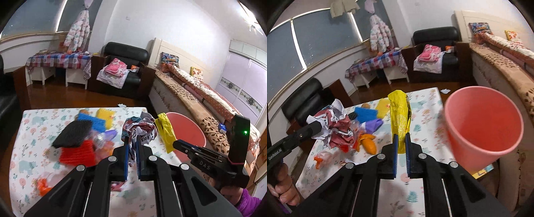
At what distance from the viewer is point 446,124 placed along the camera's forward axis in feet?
0.648

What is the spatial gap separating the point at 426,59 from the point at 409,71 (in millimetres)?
344

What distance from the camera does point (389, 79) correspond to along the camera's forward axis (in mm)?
1726

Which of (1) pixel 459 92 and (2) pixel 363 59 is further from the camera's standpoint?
(2) pixel 363 59

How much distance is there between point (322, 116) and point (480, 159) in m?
0.285

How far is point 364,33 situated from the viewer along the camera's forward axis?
1.868 metres

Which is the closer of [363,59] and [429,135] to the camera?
[429,135]

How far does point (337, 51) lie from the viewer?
154.5 cm

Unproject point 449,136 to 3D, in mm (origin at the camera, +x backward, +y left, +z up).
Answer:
(-197, -104, -57)

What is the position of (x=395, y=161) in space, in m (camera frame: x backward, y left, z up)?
(-0.076, 0.005, -0.042)

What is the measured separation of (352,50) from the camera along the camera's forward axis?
1860 millimetres

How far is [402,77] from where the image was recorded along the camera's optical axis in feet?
5.234

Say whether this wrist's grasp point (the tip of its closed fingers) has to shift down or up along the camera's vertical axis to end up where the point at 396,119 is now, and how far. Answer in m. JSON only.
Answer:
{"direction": "up", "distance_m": 0.024}

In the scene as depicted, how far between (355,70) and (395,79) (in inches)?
32.14

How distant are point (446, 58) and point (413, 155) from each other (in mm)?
1328

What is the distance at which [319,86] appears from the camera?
3.900 feet

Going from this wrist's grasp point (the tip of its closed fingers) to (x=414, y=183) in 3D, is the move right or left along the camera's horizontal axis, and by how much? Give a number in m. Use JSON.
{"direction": "right", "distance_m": 0.023}

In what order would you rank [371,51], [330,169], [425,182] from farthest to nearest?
[371,51]
[330,169]
[425,182]

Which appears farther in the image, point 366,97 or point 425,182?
point 366,97

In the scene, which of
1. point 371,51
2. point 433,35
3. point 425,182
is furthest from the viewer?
point 371,51

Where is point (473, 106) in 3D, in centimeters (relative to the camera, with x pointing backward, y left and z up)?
(-27.4, -23.6, 1.3)

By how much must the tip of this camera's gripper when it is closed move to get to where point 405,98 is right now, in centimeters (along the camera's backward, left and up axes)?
(-2.9, -0.6, 5.5)

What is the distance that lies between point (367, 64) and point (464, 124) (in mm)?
1709

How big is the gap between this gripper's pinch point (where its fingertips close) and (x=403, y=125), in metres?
0.017

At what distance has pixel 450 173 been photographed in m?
0.058

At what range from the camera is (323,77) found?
54.72 inches

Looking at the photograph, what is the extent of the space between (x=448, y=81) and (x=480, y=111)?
1.121 metres
